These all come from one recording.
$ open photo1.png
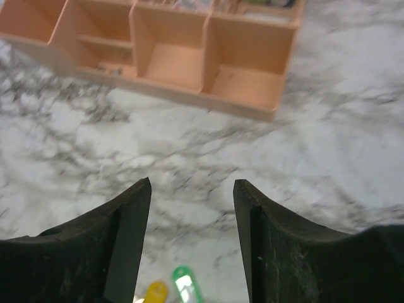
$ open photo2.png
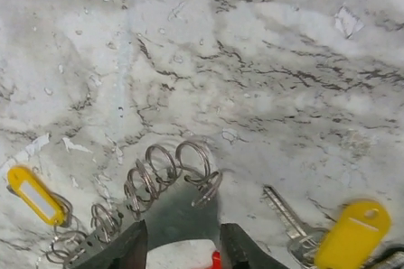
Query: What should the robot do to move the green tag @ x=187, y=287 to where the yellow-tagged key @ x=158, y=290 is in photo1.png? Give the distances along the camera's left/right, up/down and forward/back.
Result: left: 3.2 centimeters, down: 0.6 centimeters, forward: 0.4 centimeters
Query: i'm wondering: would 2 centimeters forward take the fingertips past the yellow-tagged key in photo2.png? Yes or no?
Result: yes
